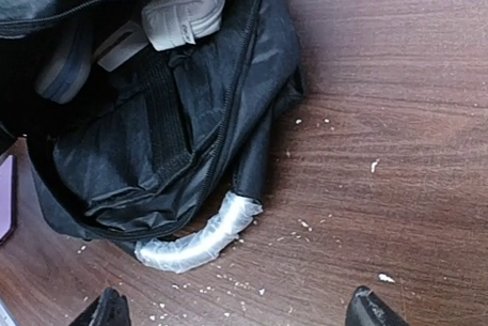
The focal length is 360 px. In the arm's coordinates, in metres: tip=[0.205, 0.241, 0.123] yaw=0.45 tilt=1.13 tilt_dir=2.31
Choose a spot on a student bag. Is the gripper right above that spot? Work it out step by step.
Student bag: at (139, 128)
Going straight down, the gripper lands at: (345, 318)
Error right in the picture ≈ -0.159 m
Error up in the picture ≈ 0.174 m
Picture right, in the arm's axes = (cos(yaw), sin(yaw)) = (cos(0.45), sin(0.45)) = (0.900, 0.435)
Picture up, in the arm's axes = (-sin(yaw), cos(yaw)) = (-0.435, 0.900)
Move = error right × picture right + error up × picture up = -0.159 × (0.900, 0.435) + 0.174 × (-0.435, 0.900) = (-0.219, 0.087) m
Target = tip + move = (0.205, 0.241) + (-0.219, 0.087) = (-0.014, 0.328) m
Distance to move = √((-0.219)² + 0.087²) = 0.236 m
Lined up (within 0.02 m)? 0.236 ≥ 0.02, so no
